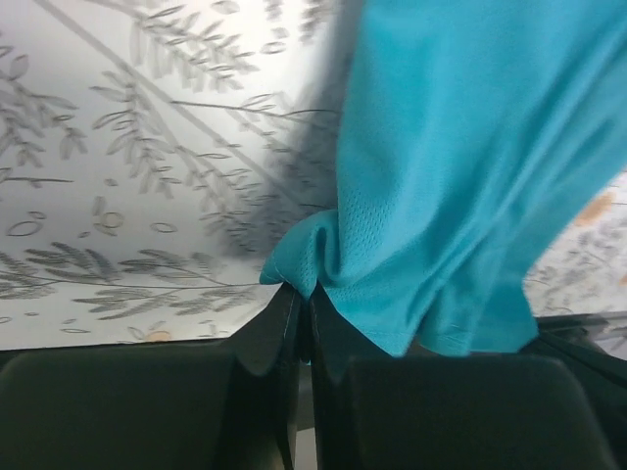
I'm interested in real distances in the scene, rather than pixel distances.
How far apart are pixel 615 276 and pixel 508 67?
0.370 meters

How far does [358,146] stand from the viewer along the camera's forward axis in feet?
0.427

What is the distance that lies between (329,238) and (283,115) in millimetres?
46

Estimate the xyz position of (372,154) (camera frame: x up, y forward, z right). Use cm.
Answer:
(2.9, 13.1, 2.3)

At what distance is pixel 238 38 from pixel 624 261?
0.441 metres

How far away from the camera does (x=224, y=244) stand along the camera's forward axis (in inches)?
5.78

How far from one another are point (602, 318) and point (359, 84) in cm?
55.0

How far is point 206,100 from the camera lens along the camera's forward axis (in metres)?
0.109

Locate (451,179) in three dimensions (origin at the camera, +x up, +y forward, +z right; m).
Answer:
(0.026, 0.167, 0.063)

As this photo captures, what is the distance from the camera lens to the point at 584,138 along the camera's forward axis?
185 mm

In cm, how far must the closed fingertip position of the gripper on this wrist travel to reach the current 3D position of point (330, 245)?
2.1

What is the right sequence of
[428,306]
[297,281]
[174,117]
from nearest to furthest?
[174,117] → [297,281] → [428,306]

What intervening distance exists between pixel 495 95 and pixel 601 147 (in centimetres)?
8.8

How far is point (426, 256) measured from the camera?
0.587 ft

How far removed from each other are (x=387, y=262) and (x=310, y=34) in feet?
0.312

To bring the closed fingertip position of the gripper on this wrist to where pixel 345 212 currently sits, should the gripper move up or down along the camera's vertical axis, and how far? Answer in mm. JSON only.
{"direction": "up", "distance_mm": 27}

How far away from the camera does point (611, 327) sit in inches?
21.68

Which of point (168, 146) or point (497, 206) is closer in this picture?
point (168, 146)

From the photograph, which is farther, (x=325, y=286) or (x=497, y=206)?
(x=497, y=206)

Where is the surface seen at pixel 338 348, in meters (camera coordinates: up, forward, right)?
(-0.023, 0.079, 0.007)

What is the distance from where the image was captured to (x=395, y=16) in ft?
0.374

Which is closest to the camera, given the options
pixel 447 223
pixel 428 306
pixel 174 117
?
pixel 174 117

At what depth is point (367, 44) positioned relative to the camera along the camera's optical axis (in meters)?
0.113

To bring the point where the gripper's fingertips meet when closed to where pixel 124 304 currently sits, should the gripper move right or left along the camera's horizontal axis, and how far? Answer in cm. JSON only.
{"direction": "left", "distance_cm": 6.8}

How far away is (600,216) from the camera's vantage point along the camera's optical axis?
0.915 feet

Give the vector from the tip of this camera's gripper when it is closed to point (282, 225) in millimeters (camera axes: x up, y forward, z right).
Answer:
(23, 4, -8)

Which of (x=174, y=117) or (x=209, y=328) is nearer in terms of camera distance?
(x=174, y=117)
